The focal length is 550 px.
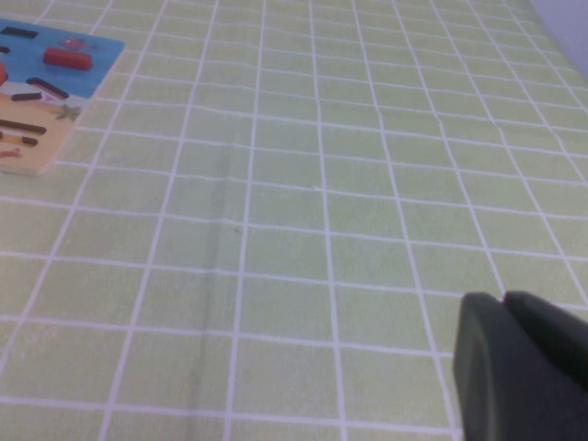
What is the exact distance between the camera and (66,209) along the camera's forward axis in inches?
12.02

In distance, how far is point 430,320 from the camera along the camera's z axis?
279 mm

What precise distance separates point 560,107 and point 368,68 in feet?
0.543

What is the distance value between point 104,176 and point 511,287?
0.240 metres

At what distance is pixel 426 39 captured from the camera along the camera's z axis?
0.550 m

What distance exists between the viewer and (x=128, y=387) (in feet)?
0.757

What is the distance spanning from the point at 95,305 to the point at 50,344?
27mm

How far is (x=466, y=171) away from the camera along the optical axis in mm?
384

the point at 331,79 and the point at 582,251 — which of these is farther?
the point at 331,79

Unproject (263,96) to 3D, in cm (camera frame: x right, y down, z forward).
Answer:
(-1.8, -10.0, 42.5)

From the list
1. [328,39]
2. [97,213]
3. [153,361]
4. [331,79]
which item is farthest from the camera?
[328,39]

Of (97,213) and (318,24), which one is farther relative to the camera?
(318,24)

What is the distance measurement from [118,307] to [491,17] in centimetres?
54.5

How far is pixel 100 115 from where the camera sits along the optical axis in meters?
0.378

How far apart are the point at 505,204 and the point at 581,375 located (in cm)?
31.6

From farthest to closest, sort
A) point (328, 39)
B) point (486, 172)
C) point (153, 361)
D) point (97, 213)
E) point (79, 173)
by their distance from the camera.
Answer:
point (328, 39) → point (486, 172) → point (79, 173) → point (97, 213) → point (153, 361)

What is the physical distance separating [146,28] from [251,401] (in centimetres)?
37.0

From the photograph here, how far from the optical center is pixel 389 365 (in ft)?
0.840

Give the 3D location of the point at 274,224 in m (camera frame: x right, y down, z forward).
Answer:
(-0.007, -0.001, 0.318)

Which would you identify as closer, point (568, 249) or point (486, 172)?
point (568, 249)

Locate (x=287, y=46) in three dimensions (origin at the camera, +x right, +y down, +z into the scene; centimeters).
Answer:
(0.0, -16.2, 49.8)

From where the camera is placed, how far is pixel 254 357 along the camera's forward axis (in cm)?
24.9

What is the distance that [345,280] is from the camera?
0.959 feet
